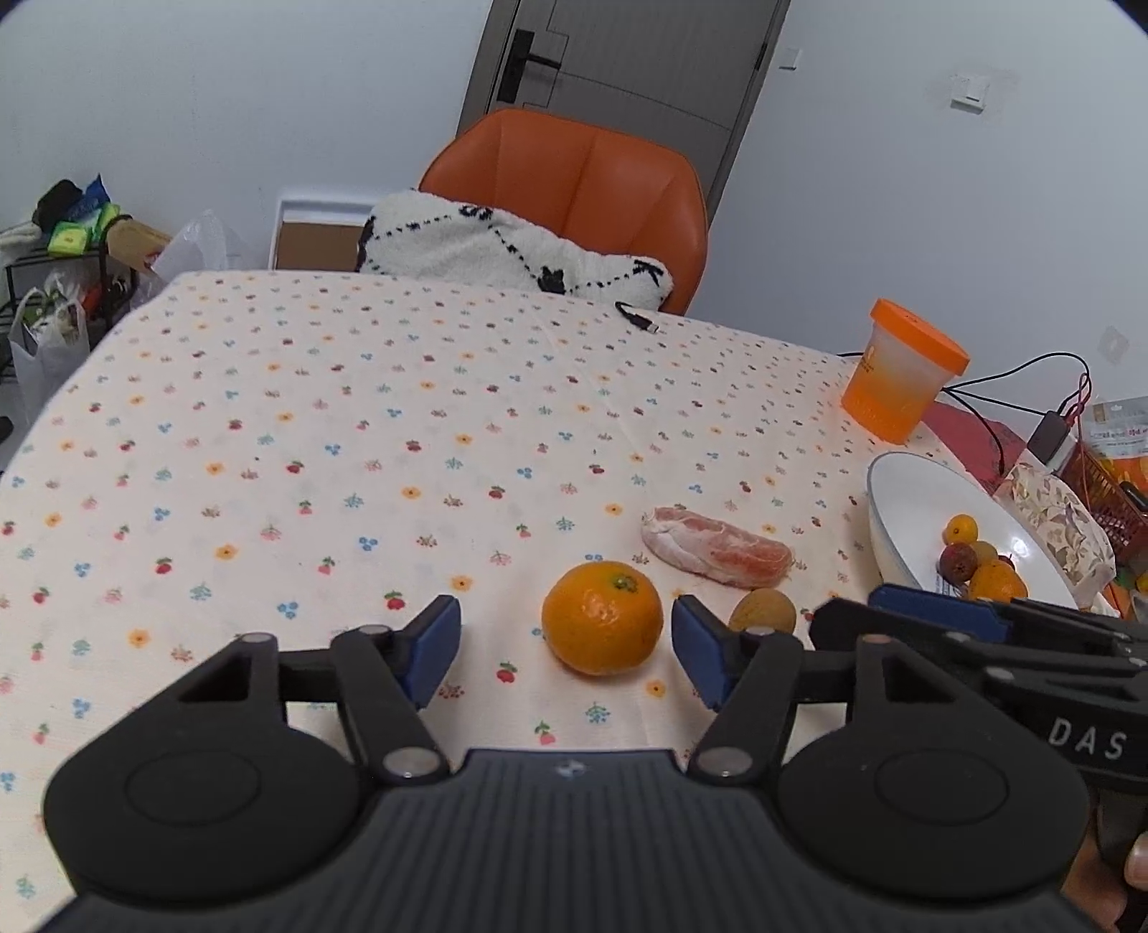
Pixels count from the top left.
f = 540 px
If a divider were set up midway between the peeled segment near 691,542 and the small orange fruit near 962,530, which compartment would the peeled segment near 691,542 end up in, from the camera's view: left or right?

left

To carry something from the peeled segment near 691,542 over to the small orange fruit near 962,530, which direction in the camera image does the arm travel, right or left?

right

